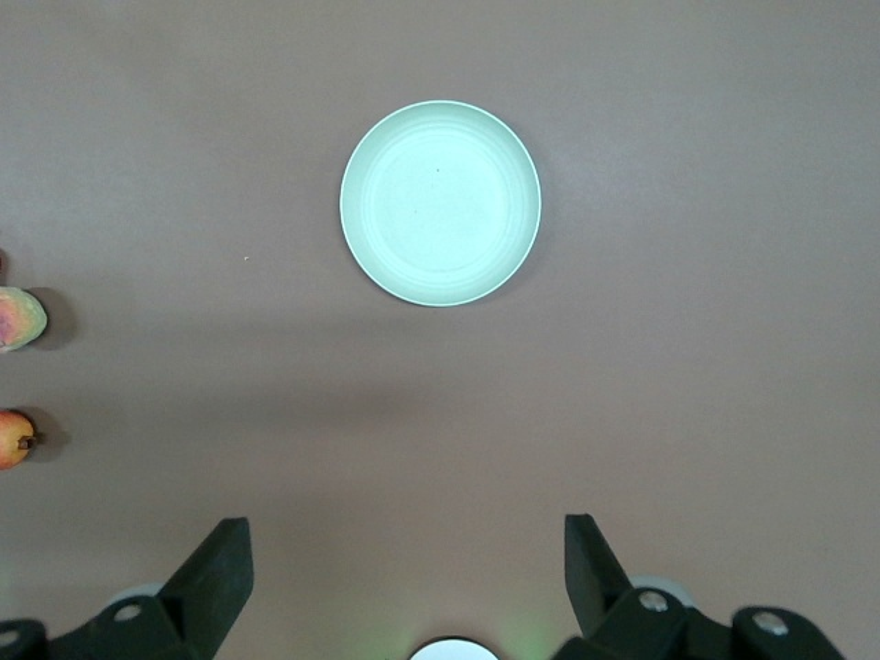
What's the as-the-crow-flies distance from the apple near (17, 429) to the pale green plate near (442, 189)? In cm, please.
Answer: 59 cm.
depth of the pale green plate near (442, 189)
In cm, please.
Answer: 61 cm.
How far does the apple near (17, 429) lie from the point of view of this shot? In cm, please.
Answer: 65 cm.
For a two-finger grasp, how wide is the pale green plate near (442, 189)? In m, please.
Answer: 0.22 m.
